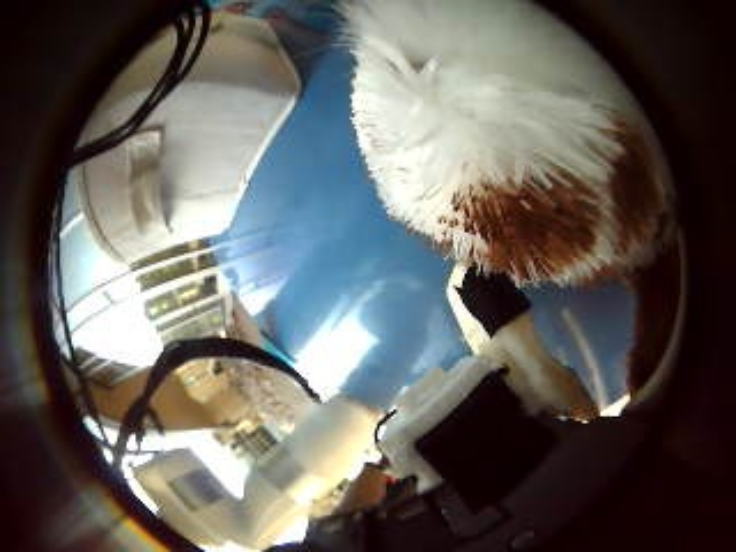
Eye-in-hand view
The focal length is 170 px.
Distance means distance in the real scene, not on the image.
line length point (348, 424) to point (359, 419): 1.7 cm.
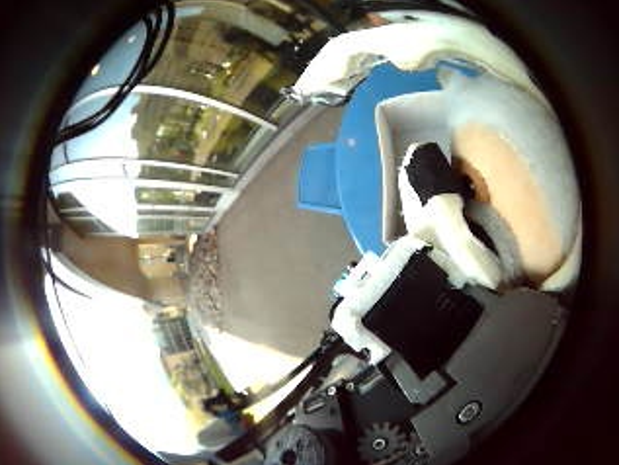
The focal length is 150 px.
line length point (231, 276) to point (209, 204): 173.1 cm.
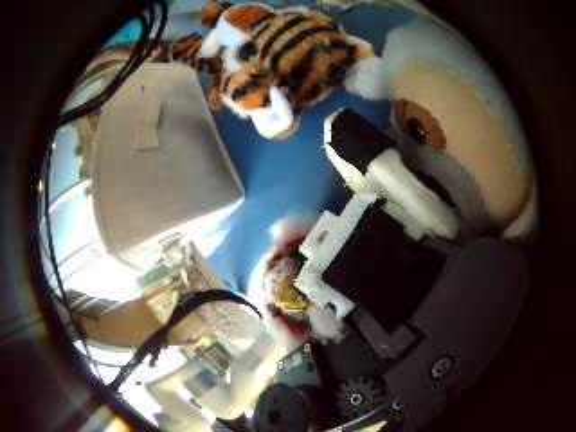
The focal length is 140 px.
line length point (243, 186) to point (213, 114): 12.2 cm.
